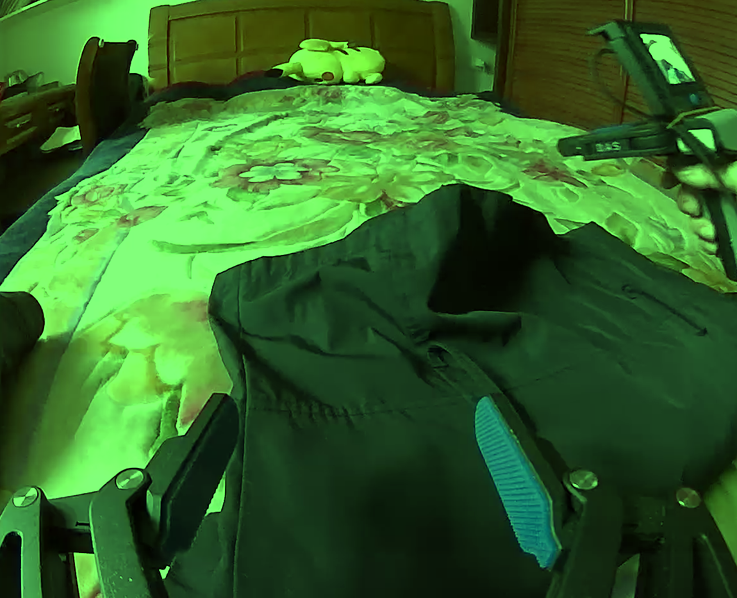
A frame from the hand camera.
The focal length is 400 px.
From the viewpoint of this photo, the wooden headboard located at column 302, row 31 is 138.2 cm away.
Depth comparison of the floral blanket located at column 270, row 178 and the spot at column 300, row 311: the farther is the floral blanket located at column 270, row 178.
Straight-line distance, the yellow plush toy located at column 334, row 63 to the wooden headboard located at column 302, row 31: 28.0 cm.
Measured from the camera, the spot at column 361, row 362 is 20.4 cm away.
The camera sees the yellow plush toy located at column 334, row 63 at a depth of 132.1 cm.
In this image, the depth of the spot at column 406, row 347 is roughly 21.2 cm.
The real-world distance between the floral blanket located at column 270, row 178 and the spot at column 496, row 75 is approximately 132.2 cm.
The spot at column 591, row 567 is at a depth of 4.7 cm.
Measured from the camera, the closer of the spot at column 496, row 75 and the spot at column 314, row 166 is the spot at column 314, row 166.
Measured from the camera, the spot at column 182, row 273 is 34.2 cm away.
